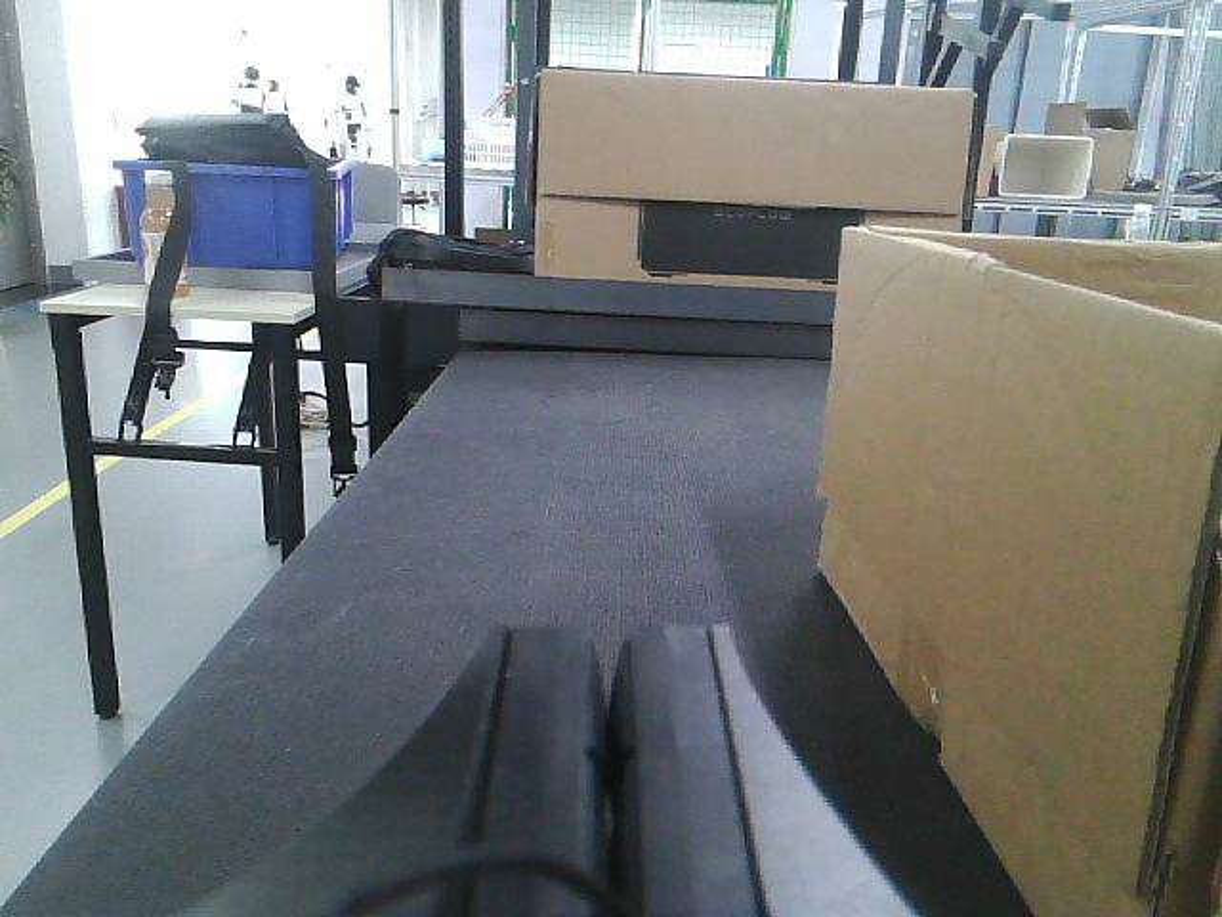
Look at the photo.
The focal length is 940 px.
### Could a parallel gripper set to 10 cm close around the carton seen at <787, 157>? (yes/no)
No.

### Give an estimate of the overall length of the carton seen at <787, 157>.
About 51 cm.

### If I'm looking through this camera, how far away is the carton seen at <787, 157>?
About 111 cm.

